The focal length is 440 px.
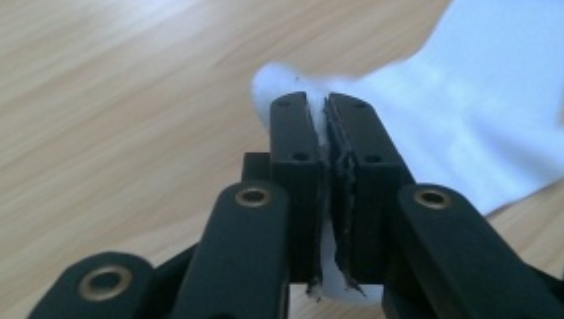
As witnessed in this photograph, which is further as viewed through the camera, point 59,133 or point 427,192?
point 59,133

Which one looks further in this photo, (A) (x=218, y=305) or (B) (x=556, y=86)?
(B) (x=556, y=86)

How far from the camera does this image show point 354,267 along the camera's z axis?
89 mm

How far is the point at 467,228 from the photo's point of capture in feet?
0.225

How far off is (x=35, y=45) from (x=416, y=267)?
0.816 ft

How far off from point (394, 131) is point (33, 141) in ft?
0.565

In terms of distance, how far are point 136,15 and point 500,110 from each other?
7.88 inches

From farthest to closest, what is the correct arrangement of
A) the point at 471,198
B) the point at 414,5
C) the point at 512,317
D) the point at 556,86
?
the point at 414,5 → the point at 556,86 → the point at 471,198 → the point at 512,317

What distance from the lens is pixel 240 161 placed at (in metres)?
0.204

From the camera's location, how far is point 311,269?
9.0 cm

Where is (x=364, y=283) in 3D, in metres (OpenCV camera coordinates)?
(0.017, 0.025, 0.090)

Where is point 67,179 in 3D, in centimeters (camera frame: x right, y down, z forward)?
(-9.8, 0.9, 20.4)

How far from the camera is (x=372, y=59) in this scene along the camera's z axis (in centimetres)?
22.9

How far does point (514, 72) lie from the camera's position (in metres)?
0.212

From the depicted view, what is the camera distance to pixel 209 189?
7.81 inches

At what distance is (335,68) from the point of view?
0.227 metres

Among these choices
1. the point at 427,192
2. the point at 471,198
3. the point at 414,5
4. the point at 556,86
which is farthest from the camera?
the point at 414,5

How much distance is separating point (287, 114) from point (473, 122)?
0.126 metres

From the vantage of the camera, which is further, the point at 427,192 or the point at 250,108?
the point at 250,108

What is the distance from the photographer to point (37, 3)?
0.259 m

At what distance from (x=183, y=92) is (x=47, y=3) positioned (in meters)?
0.112

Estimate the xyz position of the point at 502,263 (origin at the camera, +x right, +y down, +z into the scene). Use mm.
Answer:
(31, 14, 61)

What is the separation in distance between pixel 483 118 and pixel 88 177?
0.182 m
